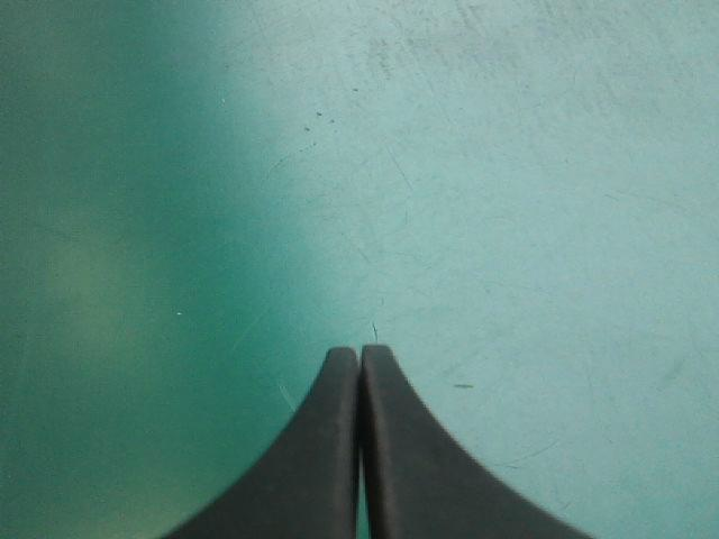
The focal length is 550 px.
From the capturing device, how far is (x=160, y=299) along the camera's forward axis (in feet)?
1.001

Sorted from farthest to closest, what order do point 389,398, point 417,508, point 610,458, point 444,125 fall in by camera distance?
1. point 444,125
2. point 610,458
3. point 389,398
4. point 417,508

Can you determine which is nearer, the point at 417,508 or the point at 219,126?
the point at 417,508

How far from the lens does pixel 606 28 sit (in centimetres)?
36.6

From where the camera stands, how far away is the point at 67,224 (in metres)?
0.332

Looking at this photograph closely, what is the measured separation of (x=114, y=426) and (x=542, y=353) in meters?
0.214

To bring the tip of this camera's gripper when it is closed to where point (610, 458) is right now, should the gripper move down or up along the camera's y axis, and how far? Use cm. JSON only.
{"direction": "down", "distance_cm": 6.6}

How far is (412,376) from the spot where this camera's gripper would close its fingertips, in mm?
161

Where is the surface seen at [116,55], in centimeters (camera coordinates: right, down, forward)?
(-16.7, -13.1, 39.2)

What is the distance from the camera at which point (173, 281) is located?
0.309 m

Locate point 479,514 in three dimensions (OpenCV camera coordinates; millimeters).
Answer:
(14, 30, 61)

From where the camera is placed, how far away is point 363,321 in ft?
0.950

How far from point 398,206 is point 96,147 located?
0.647 feet

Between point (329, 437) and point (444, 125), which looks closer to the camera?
point (329, 437)

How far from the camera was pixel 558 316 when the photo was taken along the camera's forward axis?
282 millimetres

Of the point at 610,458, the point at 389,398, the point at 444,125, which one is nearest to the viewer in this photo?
the point at 389,398

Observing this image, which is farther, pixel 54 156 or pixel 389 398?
pixel 54 156

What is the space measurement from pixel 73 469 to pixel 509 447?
20.6cm

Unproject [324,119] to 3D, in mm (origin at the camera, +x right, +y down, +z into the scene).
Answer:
(-20, -78, 352)

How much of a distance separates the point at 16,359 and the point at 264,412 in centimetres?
13.8

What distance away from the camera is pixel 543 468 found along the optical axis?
25.1 centimetres

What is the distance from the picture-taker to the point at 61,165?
0.352m

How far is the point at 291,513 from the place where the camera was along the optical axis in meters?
0.063

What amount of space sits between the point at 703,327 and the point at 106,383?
29.9 centimetres

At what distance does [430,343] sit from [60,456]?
0.189 metres

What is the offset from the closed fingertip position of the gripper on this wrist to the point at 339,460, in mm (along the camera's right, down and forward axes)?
(-4, -2, -45)

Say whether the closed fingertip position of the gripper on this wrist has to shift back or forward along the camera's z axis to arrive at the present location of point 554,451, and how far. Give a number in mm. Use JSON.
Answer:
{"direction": "forward", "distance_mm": 134}
